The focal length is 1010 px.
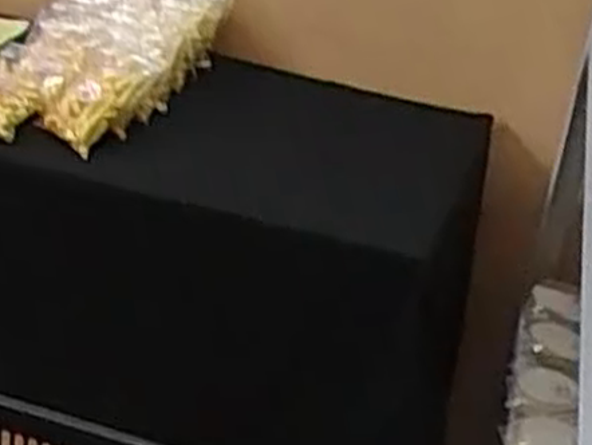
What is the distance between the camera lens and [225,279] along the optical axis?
116.4 cm

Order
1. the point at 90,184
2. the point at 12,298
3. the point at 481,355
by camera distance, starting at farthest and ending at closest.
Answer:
the point at 481,355 → the point at 12,298 → the point at 90,184

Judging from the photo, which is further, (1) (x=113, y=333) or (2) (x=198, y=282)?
(1) (x=113, y=333)

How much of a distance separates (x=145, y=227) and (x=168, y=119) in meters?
0.158

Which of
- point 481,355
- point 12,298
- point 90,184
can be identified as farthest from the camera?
point 481,355

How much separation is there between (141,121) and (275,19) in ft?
0.749

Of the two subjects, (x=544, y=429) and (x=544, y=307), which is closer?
(x=544, y=429)

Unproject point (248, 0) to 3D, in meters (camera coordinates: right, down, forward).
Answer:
(-0.061, -0.282, 1.300)

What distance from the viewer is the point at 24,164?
42.78 inches

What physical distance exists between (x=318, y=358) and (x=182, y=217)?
321mm

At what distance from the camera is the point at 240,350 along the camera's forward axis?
4.248 feet

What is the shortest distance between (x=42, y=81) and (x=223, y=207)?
27.6 centimetres

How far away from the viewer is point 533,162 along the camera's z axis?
5.311 ft

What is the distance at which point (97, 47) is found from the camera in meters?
1.170

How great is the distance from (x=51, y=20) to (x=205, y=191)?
0.332 meters

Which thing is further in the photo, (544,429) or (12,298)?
(12,298)

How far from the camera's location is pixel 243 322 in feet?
4.072

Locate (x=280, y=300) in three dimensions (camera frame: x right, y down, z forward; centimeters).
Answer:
(-1.8, 9.3, 119.5)

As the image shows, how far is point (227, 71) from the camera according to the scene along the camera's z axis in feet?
4.260

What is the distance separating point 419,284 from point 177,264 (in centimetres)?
27.5

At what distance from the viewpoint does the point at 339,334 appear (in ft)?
4.068

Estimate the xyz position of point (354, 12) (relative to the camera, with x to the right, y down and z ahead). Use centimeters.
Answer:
(6.7, -24.3, 118.8)

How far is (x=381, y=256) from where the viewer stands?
1.060 m
